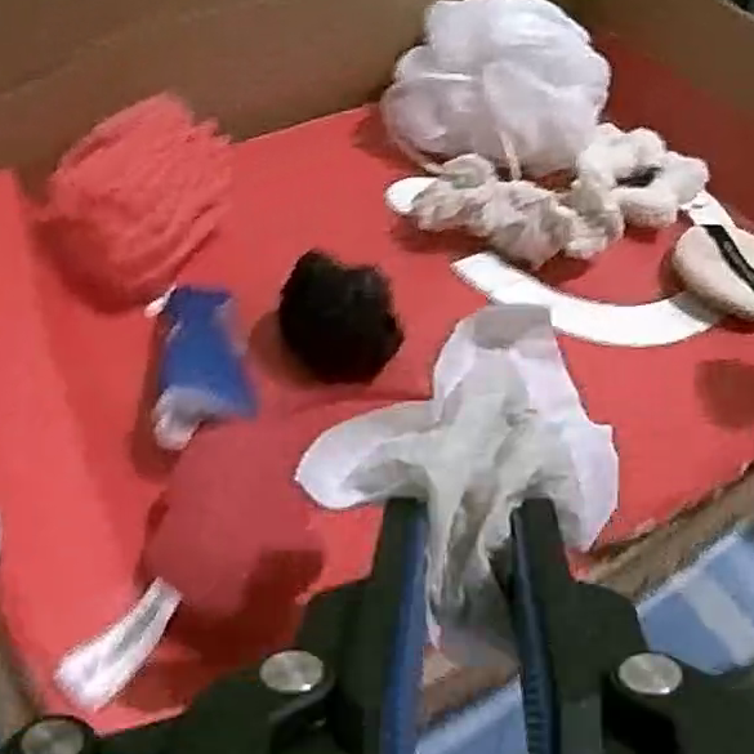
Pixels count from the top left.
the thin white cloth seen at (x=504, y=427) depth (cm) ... 13
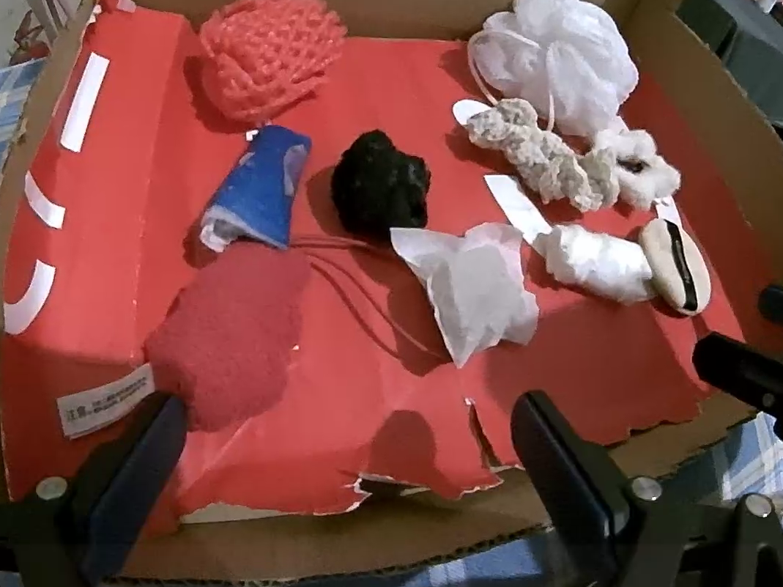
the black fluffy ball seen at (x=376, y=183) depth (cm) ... 16
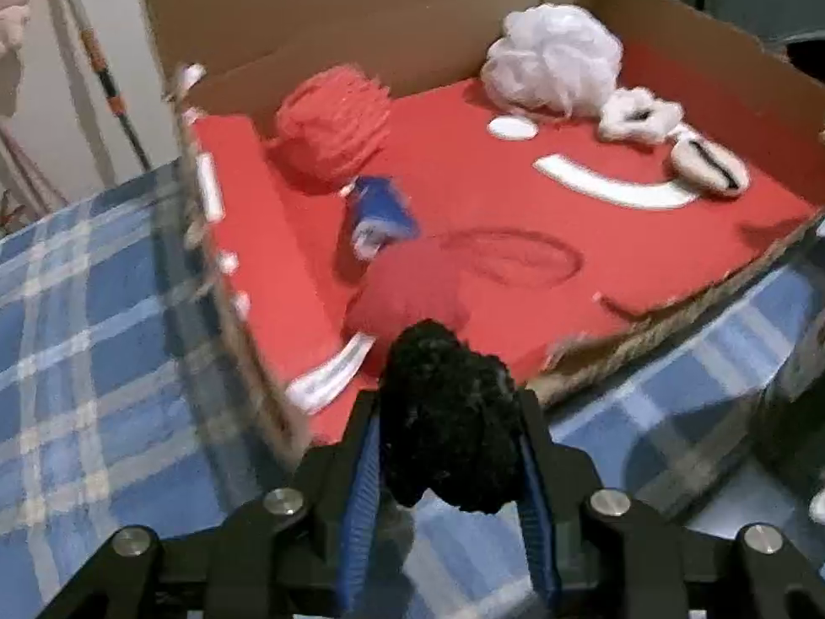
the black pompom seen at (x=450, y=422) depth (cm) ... 10
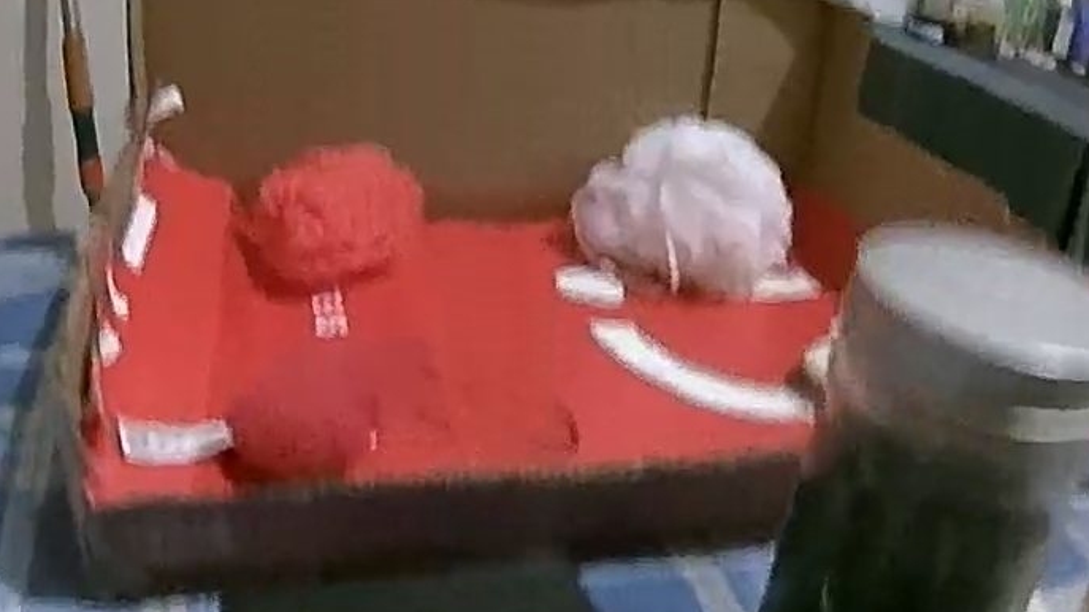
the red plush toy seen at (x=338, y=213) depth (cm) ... 39
